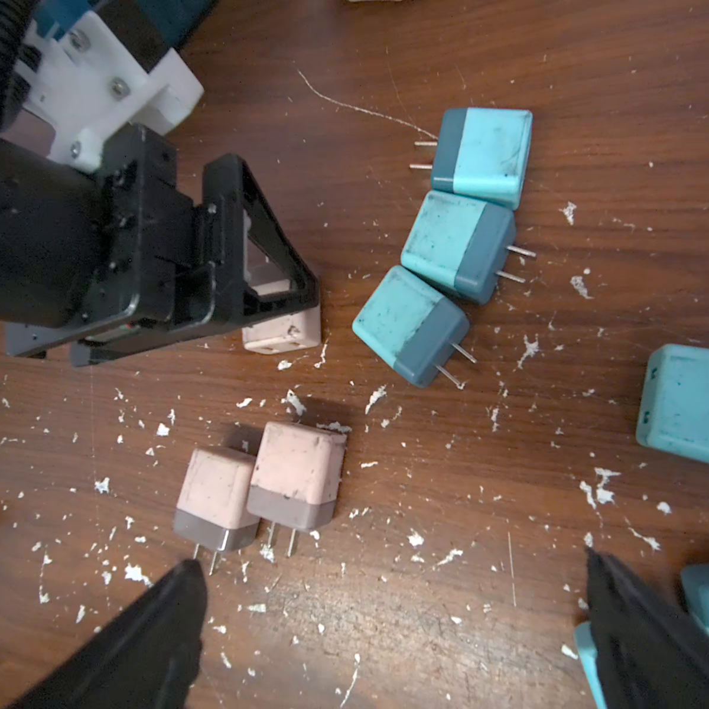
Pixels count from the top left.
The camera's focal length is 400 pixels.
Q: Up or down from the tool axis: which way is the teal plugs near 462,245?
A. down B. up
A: B
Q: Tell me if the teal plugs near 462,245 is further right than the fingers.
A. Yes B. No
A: A
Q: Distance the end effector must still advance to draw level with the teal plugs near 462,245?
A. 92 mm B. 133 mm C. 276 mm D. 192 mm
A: B
